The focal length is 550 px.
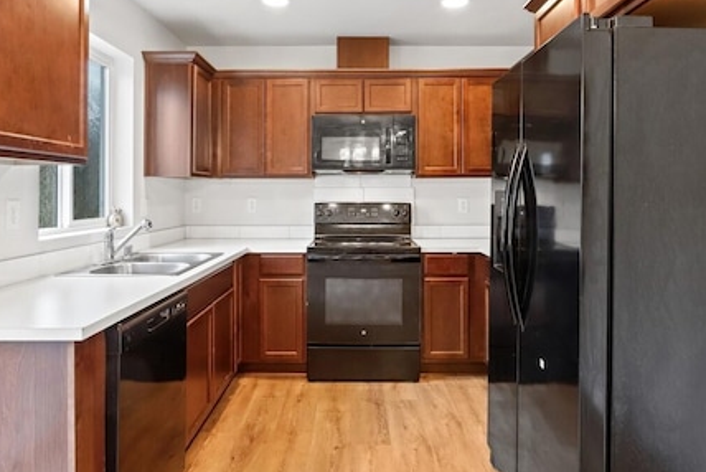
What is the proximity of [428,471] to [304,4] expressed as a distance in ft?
8.69

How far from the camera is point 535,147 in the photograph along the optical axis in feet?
6.06

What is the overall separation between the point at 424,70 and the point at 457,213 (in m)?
1.14

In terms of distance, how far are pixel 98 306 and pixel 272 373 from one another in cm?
220

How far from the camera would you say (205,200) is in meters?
4.33

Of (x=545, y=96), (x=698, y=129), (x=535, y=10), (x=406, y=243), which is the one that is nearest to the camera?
(x=698, y=129)

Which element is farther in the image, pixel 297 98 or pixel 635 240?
pixel 297 98

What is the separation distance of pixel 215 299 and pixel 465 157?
2.06 m

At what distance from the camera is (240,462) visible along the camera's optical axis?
262cm

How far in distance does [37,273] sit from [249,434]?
131 cm

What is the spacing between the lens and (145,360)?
193cm

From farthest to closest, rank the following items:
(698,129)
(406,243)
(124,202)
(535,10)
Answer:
(406,243)
(124,202)
(535,10)
(698,129)

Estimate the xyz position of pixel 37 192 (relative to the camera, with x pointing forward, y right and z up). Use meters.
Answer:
(2.34, -1.34, 0.19)

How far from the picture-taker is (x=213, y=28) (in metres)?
3.81

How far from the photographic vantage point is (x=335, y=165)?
3.94 meters

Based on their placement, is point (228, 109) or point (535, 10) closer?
point (535, 10)

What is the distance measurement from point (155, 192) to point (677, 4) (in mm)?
3144

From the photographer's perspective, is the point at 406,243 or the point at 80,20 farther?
the point at 406,243

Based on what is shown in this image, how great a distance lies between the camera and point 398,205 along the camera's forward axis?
424 centimetres

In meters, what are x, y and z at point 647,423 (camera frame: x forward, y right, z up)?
(1.53, 0.79, -0.50)

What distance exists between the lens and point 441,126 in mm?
3980

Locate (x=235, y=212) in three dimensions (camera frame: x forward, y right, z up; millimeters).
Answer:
(4346, -930, 195)

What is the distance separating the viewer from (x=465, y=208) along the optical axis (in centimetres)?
433
